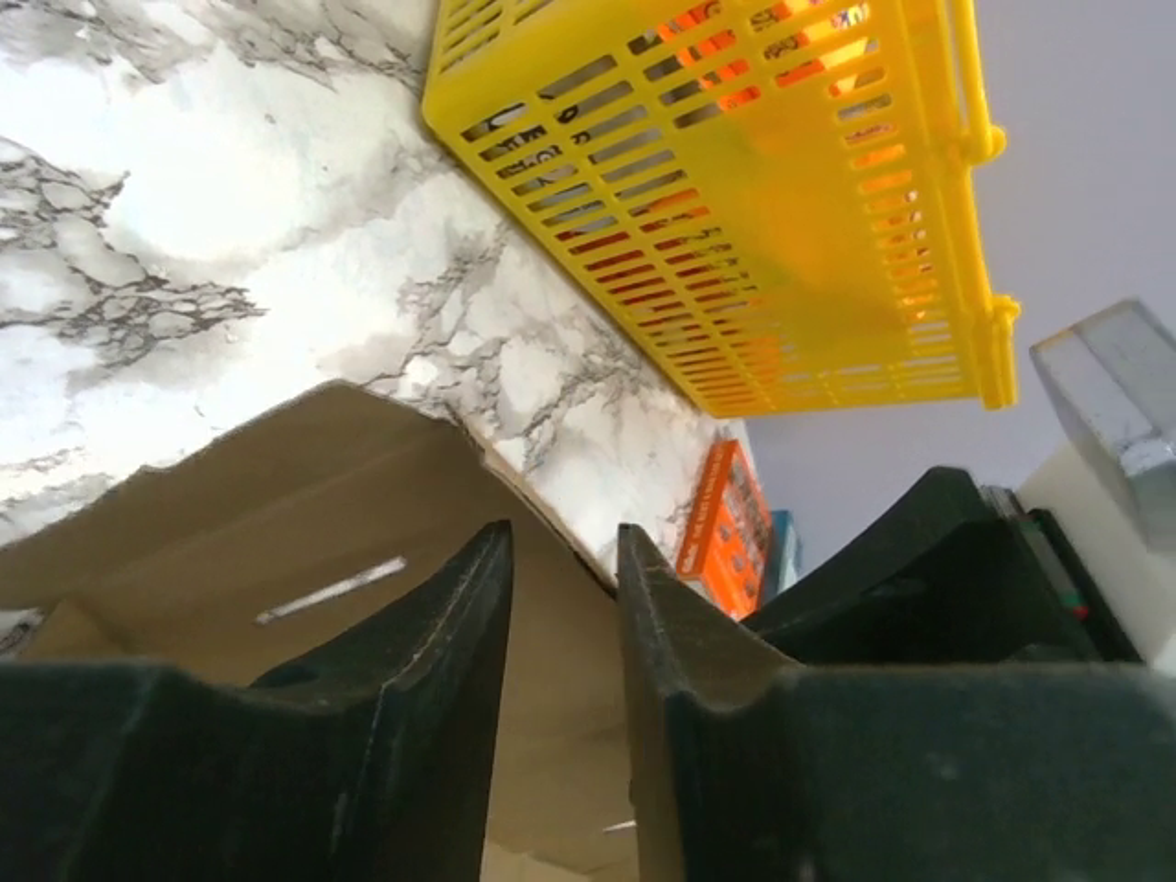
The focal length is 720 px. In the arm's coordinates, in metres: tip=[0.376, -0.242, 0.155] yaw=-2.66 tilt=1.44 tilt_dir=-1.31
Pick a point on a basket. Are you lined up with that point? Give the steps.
Basket: pixel (741, 169)
Where the gripper would land if lowered vertically: (365, 579)
Error right in the image: about 0.145 m
Error up in the image: about 0.229 m
Image right, in the arm's axes = (cos(yaw), sin(yaw)) = (cos(-2.66), sin(-2.66)) = (-0.886, -0.463)
Image up, in the arm's axes = (-sin(yaw), cos(yaw)) = (0.463, -0.886)
Move = error right * image right + error up * image up = 0.145 * (-0.886, -0.463) + 0.229 * (0.463, -0.886) = (-0.022, -0.270) m
New position = tip + move = (0.376, -0.242) + (-0.022, -0.270) = (0.354, -0.512) m
Distance to move = sqrt((-0.022)^2 + (-0.270)^2) = 0.271 m
Lined up (within 0.02 m)? 0.271 >= 0.02, so no
